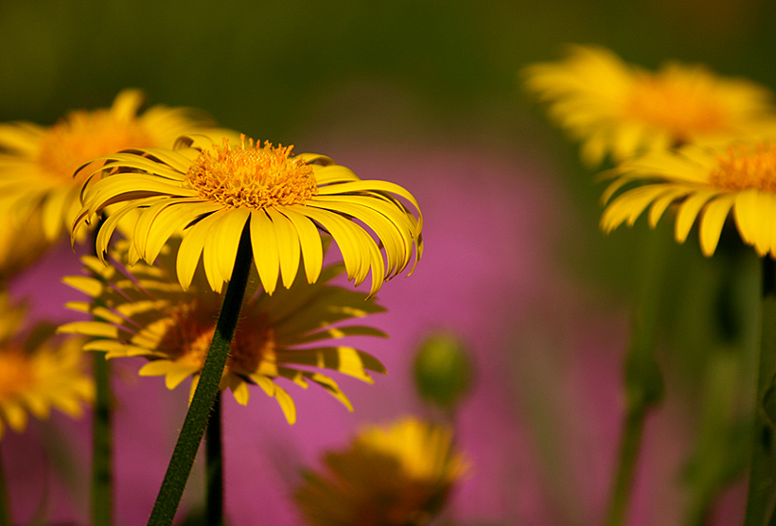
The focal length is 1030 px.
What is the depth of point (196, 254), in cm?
14.0
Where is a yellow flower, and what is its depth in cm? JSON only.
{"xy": [255, 204], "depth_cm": 15.5}
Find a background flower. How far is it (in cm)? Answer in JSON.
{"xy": [192, 328], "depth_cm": 16.4}
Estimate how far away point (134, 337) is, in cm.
16.1
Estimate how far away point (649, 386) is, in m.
0.203
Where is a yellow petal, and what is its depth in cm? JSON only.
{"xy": [265, 250], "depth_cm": 14.2}
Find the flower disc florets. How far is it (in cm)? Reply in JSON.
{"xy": [252, 176], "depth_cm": 15.8}
